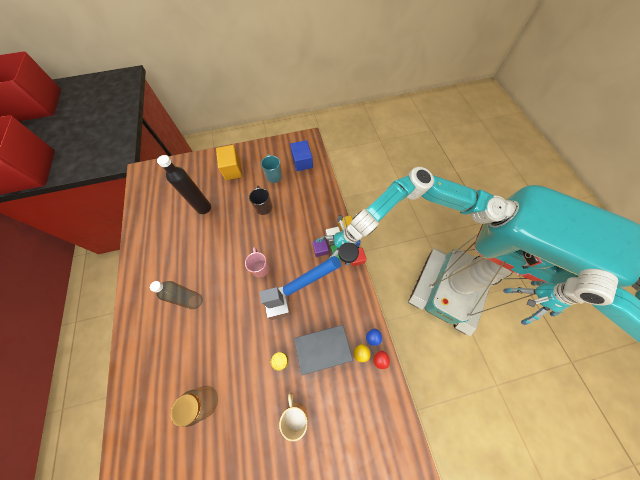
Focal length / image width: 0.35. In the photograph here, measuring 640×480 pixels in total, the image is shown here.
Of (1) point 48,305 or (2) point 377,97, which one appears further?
(2) point 377,97

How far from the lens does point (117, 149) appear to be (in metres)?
1.409

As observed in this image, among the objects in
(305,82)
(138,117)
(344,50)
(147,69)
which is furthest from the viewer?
(305,82)

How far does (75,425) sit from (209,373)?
1.467 m

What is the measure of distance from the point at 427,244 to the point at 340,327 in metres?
1.414

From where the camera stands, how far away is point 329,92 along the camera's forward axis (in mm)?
2520

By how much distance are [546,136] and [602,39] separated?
2.487 ft

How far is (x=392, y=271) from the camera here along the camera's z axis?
1.914 metres

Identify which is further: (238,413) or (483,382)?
(483,382)

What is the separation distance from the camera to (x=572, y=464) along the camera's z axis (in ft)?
4.673

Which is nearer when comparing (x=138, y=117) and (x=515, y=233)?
(x=515, y=233)

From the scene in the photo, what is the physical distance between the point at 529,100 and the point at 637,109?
34.72 inches

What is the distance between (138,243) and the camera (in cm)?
110.8

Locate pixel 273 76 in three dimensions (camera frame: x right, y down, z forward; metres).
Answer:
(-0.425, -1.496, 2.244)

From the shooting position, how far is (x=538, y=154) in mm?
2371

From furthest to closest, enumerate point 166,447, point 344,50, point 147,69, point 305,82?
point 305,82, point 344,50, point 147,69, point 166,447

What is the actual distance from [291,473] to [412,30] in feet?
10.174

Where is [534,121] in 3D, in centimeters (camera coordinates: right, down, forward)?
(220.5, -121.8, 252.2)

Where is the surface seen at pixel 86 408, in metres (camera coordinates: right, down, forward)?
(-1.497, 1.080, 1.572)

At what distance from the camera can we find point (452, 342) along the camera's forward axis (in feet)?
5.576

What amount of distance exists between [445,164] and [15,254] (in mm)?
3287

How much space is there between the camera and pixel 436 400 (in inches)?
61.51

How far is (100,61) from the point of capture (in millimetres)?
1841
